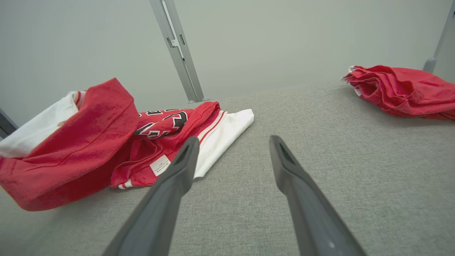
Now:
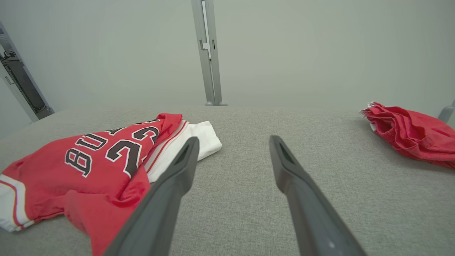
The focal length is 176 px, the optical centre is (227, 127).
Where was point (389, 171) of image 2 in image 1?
[382, 135]
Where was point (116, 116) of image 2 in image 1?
hidden
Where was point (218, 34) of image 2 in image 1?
[185, 28]
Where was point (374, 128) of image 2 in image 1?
[359, 93]
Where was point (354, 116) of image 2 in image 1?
[337, 85]
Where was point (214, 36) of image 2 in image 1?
[180, 31]
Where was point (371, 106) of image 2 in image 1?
[352, 70]
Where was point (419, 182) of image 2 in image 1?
[416, 141]
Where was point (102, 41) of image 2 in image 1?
[66, 58]
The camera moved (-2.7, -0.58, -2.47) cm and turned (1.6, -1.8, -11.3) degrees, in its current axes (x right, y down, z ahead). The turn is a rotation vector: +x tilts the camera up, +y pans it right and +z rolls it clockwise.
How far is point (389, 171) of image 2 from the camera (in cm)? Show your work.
Match in image 1: (382, 135)
Lens distortion: too large to triangulate
Estimated depth ≈ 23.9 cm
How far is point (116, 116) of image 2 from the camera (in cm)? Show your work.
Match in image 1: hidden, so can't triangulate
Estimated depth ≈ 45.0 cm
